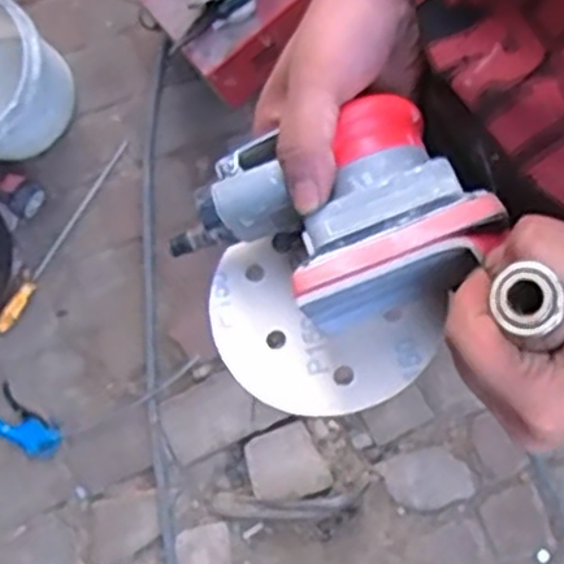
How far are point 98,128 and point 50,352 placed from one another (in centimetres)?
39.4

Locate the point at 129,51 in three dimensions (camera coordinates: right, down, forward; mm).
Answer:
(-275, -413, 1464)

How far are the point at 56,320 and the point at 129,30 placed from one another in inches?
20.50

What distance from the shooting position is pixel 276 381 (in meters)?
0.418

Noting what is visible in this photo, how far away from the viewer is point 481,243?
0.348m

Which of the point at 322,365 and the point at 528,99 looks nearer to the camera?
the point at 528,99

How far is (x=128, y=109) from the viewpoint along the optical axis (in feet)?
4.819

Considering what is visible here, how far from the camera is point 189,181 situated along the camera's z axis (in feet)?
4.887

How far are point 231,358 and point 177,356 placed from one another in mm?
1077

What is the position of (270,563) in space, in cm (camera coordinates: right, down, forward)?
(-1.3, 45.8, 149.3)

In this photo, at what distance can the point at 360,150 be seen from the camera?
0.373 m

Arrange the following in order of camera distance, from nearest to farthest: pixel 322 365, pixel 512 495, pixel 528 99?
1. pixel 528 99
2. pixel 322 365
3. pixel 512 495

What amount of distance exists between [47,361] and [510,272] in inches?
50.31

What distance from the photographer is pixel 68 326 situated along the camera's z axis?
148.7 cm

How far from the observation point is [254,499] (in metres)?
1.472

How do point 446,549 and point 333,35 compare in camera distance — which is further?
point 446,549

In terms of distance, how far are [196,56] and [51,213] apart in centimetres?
44.6

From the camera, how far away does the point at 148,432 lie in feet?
4.878

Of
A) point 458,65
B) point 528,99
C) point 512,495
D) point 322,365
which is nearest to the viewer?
point 528,99

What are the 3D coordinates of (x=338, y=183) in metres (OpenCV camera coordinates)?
(0.026, -0.045, 0.373)

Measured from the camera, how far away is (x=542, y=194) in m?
0.334

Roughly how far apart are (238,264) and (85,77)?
115.3 centimetres

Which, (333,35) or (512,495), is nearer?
(333,35)
